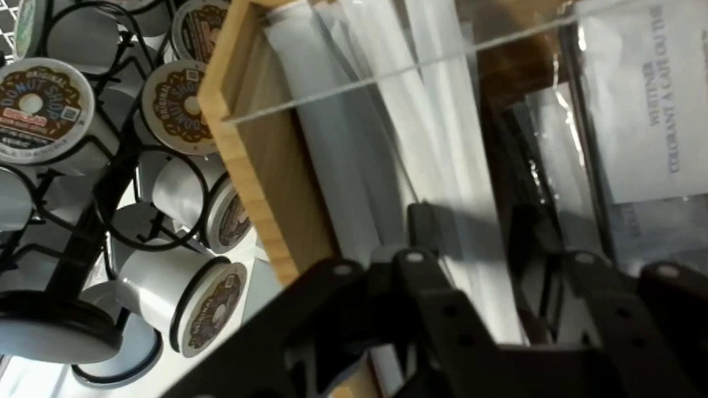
At what distance from the camera does the wrapped straws @ (x=435, y=20) appear?
Answer:
The wrapped straws @ (x=435, y=20) sits about 14.3 centimetres away.
In this image, which is closer: the spot at (x=591, y=281) or the spot at (x=520, y=12)?
Answer:
Closer: the spot at (x=591, y=281)
Depth estimate for the spot at (x=441, y=338), please.
Answer:
The camera is 8.9 centimetres from the spot at (x=441, y=338).
Checking: how far is the spot at (x=154, y=299) from my camera right now?
Answer:
The spot at (x=154, y=299) sits about 23.3 centimetres away.
How far back from the lens is the spot at (x=146, y=297)?
Answer:
I'd estimate 23.4 centimetres.
Estimate the camera's range to the spot at (x=640, y=235).
Answer:
The spot at (x=640, y=235) sits about 15.3 centimetres away.
Distance of the spot at (x=441, y=338) relative to the wrapped straws @ (x=435, y=20)?
Answer:
Straight line: 9.7 centimetres.
